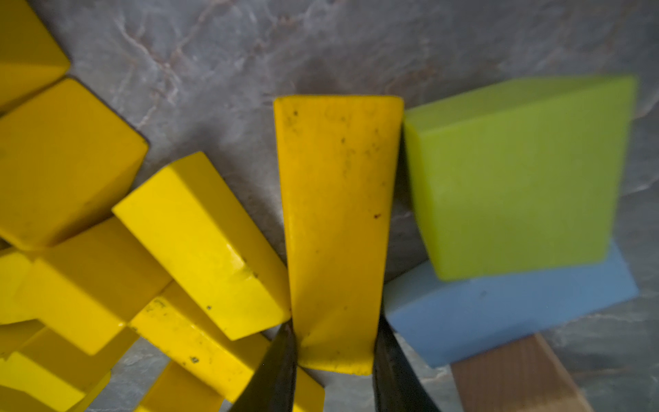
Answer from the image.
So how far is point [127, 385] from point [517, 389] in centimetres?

Around 21.1 cm

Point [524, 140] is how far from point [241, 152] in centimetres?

Around 7.2 cm

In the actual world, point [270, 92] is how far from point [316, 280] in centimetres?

Around 5.5 cm

